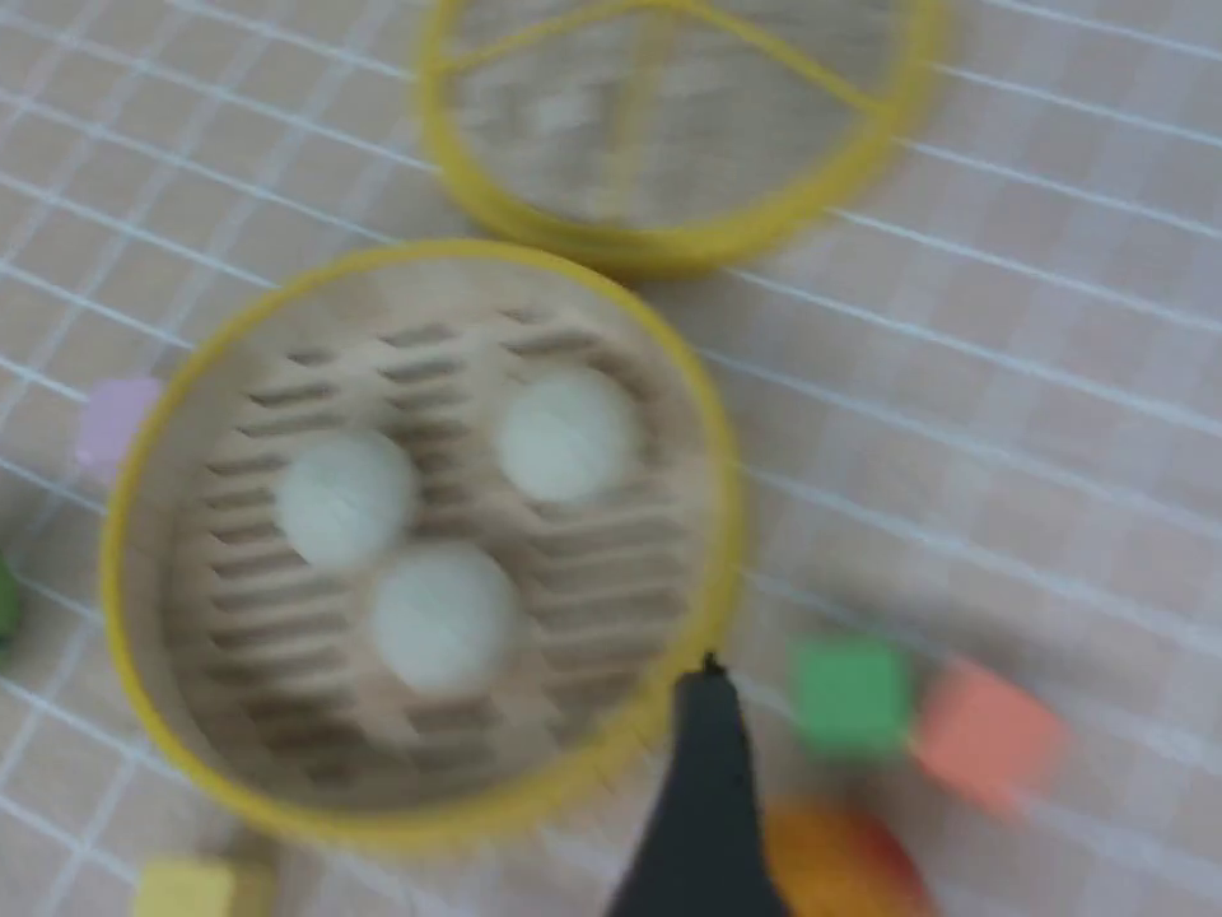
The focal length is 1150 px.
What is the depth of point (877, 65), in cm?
46.5
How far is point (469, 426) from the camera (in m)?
0.443
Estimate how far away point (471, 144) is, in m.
0.499
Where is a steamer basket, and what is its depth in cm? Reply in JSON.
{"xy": [126, 510], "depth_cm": 40.8}
